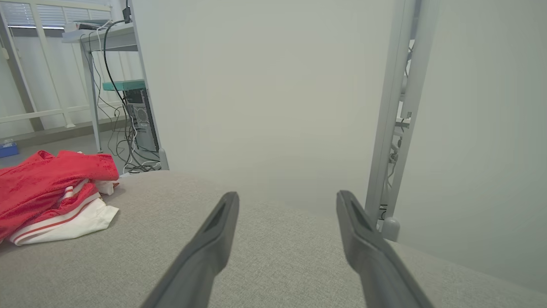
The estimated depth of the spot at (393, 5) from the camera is 46.3 cm.
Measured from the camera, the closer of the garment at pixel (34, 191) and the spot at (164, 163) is the garment at pixel (34, 191).
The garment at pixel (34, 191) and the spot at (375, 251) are 47.2 cm apart.
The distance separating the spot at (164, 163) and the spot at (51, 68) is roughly 198.9 cm.
